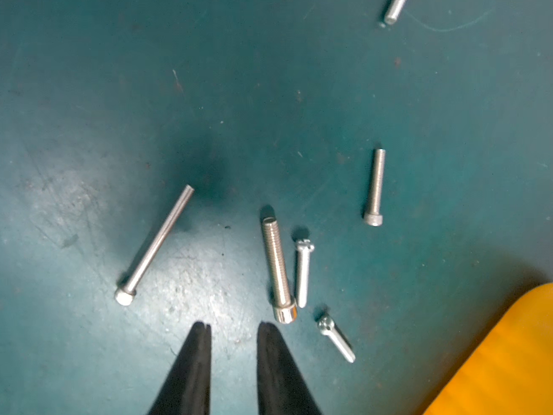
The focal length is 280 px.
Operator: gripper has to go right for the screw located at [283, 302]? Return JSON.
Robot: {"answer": true}
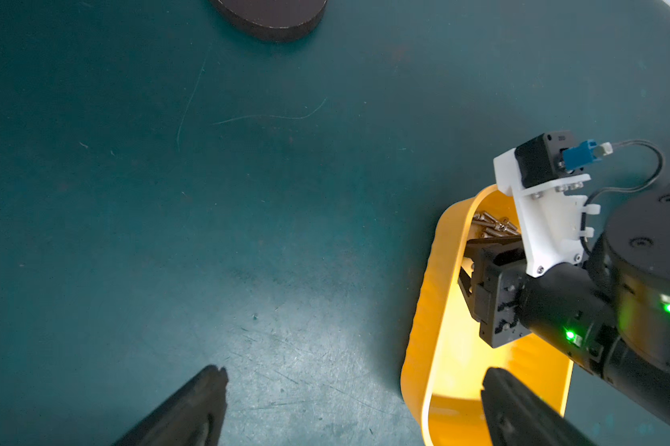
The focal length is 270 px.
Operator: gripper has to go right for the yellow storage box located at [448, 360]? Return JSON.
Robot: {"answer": true}
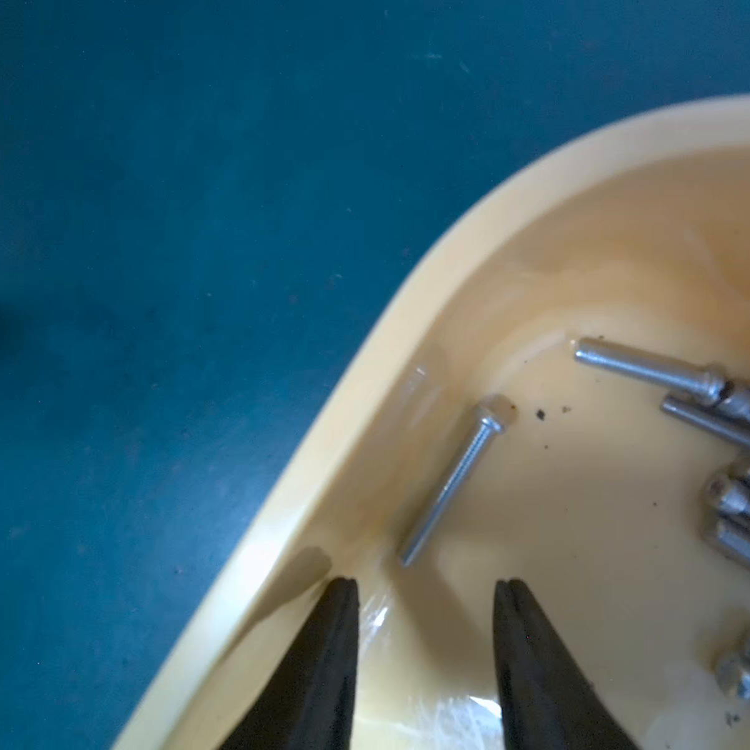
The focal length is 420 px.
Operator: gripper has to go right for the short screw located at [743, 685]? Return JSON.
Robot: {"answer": true}
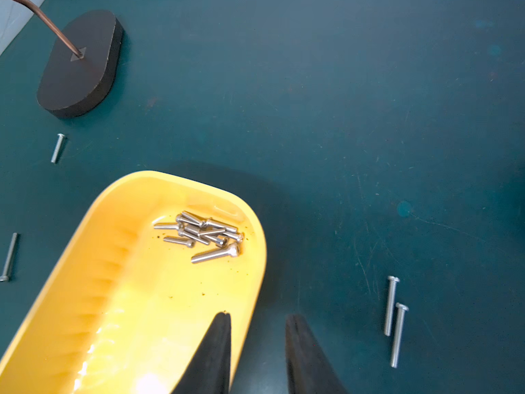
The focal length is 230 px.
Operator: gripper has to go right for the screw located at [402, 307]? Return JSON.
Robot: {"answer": true}
